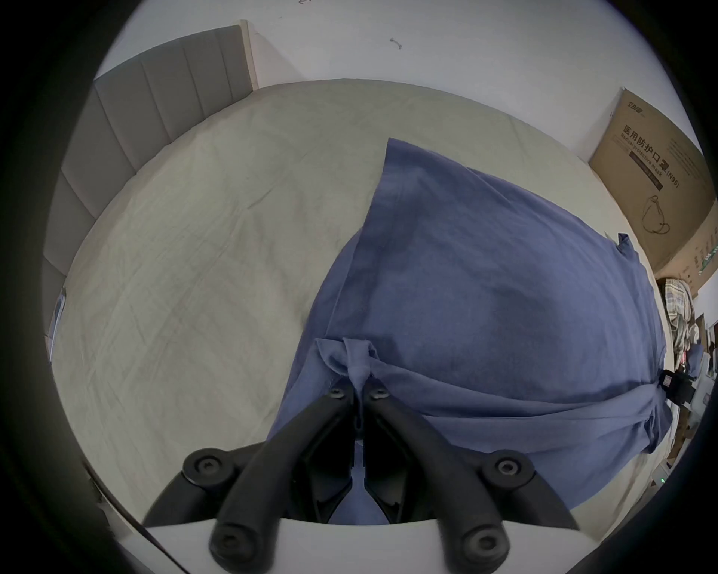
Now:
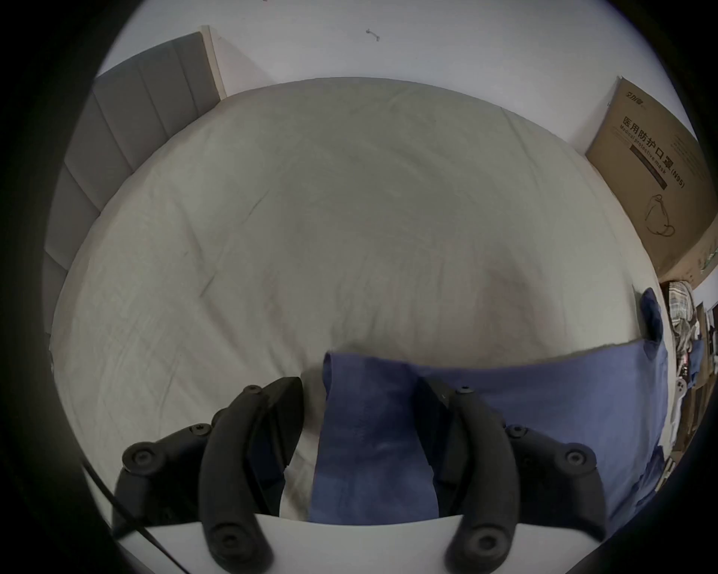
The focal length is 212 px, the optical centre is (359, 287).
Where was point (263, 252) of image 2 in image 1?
[310, 177]
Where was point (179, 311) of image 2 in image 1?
[233, 211]
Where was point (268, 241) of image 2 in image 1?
[315, 172]
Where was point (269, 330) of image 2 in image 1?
[313, 216]
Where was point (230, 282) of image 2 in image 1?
[283, 192]
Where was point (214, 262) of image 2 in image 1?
[269, 182]
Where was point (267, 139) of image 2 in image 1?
[307, 118]
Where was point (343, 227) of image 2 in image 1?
[371, 168]
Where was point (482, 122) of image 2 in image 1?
[485, 123]
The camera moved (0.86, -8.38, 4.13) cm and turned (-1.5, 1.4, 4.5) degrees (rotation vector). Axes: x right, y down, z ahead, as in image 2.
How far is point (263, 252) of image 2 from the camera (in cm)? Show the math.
In image 1: (310, 177)
Lens distortion: too large to triangulate
Depth ≈ 14.1 cm
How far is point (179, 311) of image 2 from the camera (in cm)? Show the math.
In image 1: (233, 211)
Lens distortion: too large to triangulate
Depth ≈ 12.1 cm
